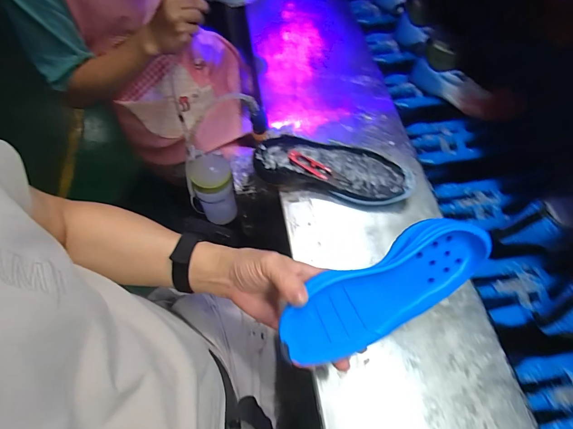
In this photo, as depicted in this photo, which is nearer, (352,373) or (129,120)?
(352,373)

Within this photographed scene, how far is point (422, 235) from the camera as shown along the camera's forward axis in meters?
0.349

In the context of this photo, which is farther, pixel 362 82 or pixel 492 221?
pixel 362 82

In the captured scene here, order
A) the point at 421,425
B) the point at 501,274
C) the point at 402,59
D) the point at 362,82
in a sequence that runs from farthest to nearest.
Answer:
the point at 402,59, the point at 362,82, the point at 501,274, the point at 421,425

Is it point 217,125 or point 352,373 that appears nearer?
point 352,373

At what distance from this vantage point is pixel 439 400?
1.286 feet

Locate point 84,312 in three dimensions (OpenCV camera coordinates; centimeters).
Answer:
(-15.1, 7.3, 25.2)

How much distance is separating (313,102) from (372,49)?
0.817ft

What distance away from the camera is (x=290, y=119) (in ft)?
2.009

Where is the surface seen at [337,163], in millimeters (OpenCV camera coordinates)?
(82, -83, 543)

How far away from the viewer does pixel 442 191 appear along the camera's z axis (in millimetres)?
574

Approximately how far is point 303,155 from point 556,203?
14.32 inches

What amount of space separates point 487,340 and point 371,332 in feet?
0.591

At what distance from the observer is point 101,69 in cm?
61.2

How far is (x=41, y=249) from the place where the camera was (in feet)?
0.816

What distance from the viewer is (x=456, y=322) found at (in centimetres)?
43.9

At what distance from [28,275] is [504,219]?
2.036ft

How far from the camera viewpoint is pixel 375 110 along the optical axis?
62.1 cm

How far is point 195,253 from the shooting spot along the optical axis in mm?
400

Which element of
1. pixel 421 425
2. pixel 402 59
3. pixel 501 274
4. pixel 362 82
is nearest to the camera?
pixel 421 425

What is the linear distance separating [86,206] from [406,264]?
382mm

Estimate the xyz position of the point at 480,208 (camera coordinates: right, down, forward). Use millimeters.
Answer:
(318, -9, 554)

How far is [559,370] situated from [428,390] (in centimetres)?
19.7
